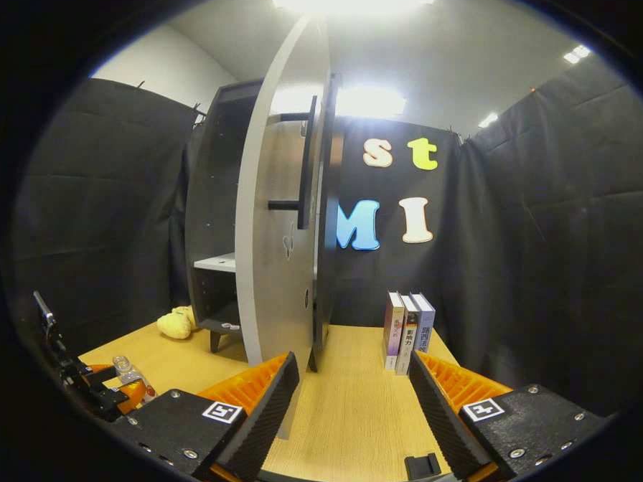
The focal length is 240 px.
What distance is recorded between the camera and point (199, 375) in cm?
24.6

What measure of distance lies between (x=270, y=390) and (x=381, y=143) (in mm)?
544

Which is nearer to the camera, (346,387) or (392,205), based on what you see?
(346,387)

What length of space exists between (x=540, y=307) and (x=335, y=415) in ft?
1.073

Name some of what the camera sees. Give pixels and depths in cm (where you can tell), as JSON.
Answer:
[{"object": "books", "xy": [407, 329], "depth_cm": 20.7}, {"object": "cabinet door", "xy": [276, 262]}]

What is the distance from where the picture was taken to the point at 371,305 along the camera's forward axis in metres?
0.461

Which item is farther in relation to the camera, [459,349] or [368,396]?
[459,349]

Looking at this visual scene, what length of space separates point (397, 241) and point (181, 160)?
640 mm

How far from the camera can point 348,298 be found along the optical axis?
47.1 cm

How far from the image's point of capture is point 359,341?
0.317m

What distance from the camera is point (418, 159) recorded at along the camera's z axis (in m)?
0.463

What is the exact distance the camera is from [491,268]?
326 millimetres

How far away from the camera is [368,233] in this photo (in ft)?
1.539

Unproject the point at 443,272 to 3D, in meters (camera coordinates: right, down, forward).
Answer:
(0.261, 0.075, 0.435)

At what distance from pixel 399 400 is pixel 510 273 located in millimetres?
293

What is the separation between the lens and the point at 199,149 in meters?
0.302

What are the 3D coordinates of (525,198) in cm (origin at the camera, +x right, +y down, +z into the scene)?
(32.2, -8.6, 25.3)
